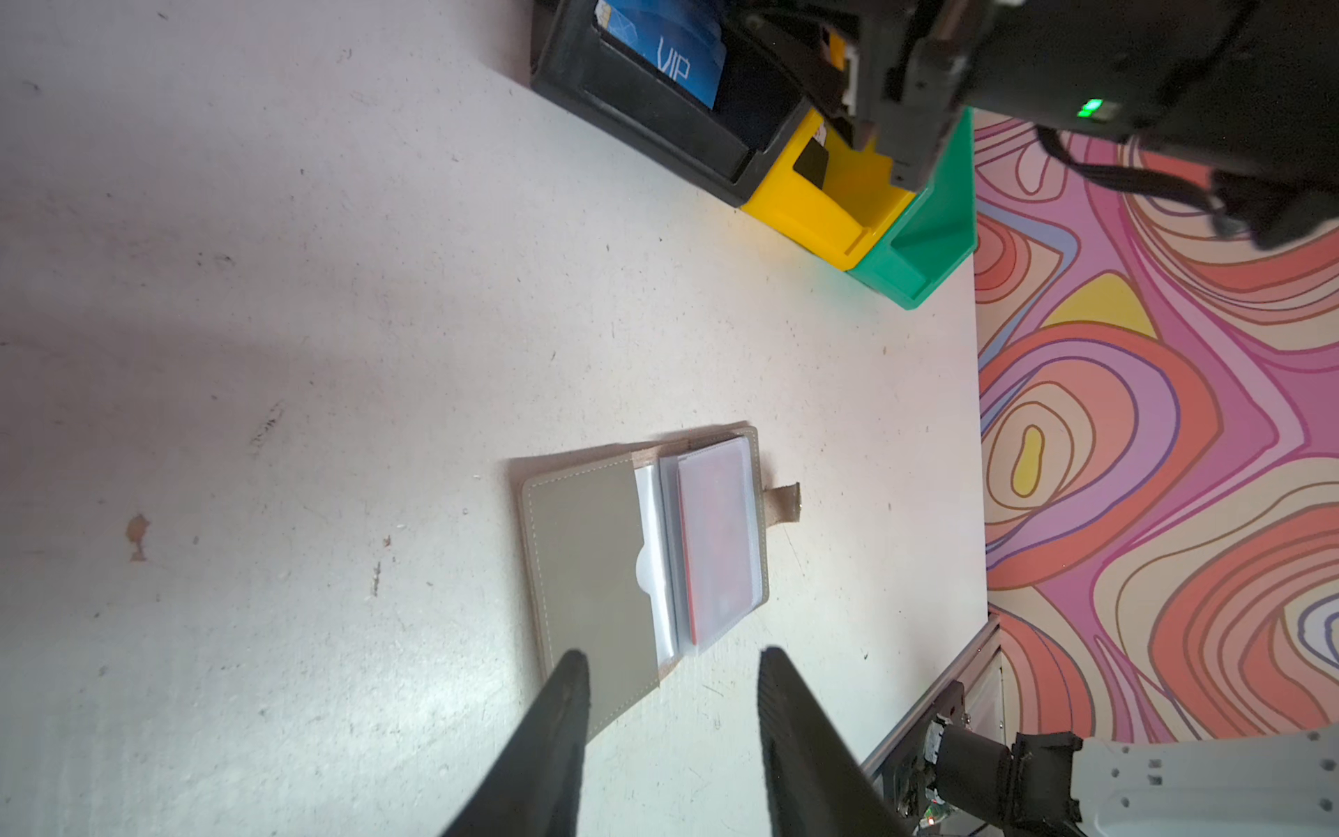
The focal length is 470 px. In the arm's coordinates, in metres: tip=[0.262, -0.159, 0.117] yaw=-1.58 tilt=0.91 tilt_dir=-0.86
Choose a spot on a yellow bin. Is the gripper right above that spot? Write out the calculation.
Yellow bin: pixel (834, 219)
Spot straight below the gripper: (461, 579)
Gap right in the picture: about 0.200 m
Gap up in the picture: about 0.178 m
Picture right, in the arm's axes = (cos(yaw), sin(yaw)) = (cos(-1.58), sin(-1.58)) = (-0.009, -1.000)
Picture up, in the arm's axes = (-sin(yaw), cos(yaw)) = (1.000, -0.009)
Move = gap right * picture right + gap up * picture up = 0.200 * (-0.009, -1.000) + 0.178 * (1.000, -0.009) = (0.176, -0.202) m
New position = tip + move = (0.262, -0.159) + (0.176, -0.202) = (0.438, -0.361) m
Length of the move = sqrt(0.176^2 + (-0.202)^2) = 0.268 m
Lined up (within 0.02 m)? 0.268 >= 0.02, so no
